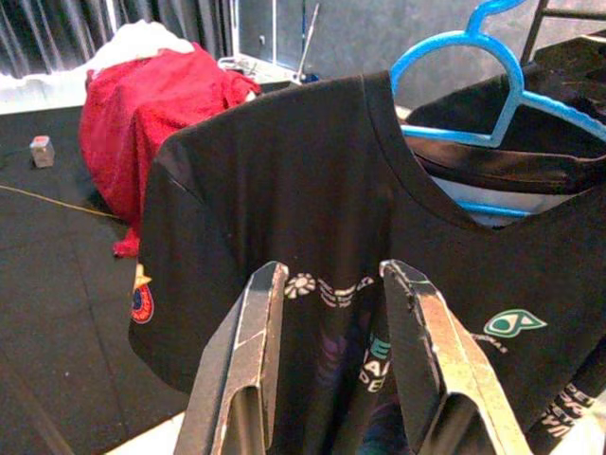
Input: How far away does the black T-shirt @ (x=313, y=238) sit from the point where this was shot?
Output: Looks like 11.1 inches.
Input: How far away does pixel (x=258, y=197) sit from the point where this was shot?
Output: Looks like 10.4 inches.
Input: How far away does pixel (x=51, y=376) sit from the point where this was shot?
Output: Looks like 36.9 inches.
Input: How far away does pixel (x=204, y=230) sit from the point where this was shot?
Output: Looks like 10.8 inches.
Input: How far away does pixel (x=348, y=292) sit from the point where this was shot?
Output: Looks like 12.1 inches.
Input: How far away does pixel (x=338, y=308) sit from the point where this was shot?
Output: Looks like 12.6 inches.
